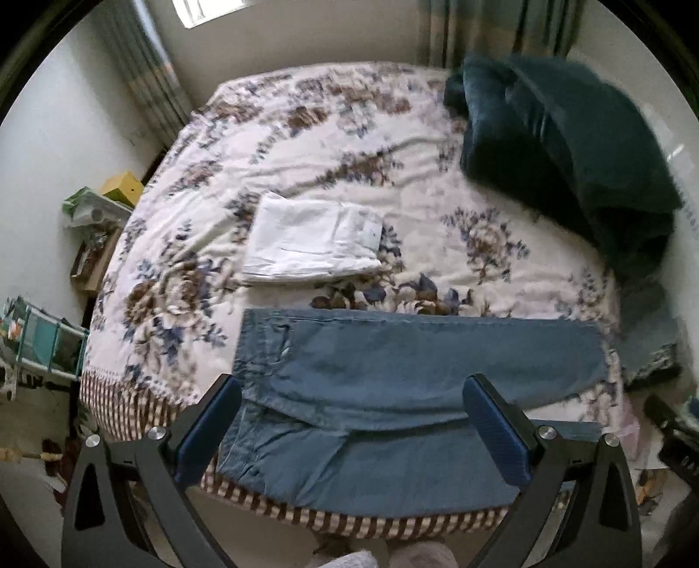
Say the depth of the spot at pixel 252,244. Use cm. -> It's 55 centimetres away.
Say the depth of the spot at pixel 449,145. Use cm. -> It's 70 centimetres away.
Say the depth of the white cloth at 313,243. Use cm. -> It's 55 centimetres away.
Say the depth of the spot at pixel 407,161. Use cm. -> It's 68 centimetres away.
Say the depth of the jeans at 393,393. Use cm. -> It's 45 centimetres away.
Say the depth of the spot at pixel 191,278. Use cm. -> It's 58 centimetres away.
